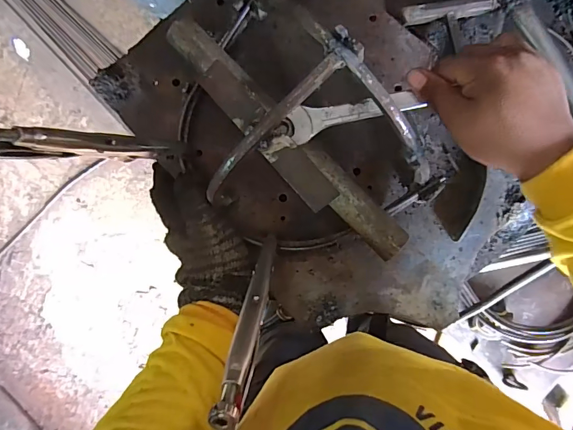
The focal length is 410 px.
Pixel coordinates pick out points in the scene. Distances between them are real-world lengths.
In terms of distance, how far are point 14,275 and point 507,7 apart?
1.528 metres

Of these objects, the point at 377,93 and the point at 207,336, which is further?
the point at 207,336

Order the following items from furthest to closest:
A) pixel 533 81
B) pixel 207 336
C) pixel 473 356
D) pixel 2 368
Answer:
pixel 2 368 → pixel 473 356 → pixel 207 336 → pixel 533 81

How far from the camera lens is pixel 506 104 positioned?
0.268 meters

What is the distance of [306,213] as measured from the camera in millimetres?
412

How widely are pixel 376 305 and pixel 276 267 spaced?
0.105 metres

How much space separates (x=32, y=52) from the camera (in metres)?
1.317

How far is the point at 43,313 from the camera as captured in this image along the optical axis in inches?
54.56

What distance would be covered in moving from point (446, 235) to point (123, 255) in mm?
1167

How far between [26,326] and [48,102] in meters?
0.702

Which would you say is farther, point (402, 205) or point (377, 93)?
point (402, 205)

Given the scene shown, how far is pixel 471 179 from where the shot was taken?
1.296ft

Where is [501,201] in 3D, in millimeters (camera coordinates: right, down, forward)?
(216, -14, 392)

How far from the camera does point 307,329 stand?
1.361 ft

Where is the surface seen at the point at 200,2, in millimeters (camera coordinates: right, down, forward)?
(-89, -224, 418)

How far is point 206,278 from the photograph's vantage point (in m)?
0.394

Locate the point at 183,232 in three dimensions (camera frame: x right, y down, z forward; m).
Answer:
(-0.094, 0.014, 0.393)

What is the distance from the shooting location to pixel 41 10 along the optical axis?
51.04 inches

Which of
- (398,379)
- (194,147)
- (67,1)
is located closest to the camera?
(398,379)

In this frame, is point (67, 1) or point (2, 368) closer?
point (67, 1)

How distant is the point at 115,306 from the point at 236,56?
3.806ft

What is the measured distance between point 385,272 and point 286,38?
0.261m

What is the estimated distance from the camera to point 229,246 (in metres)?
0.386
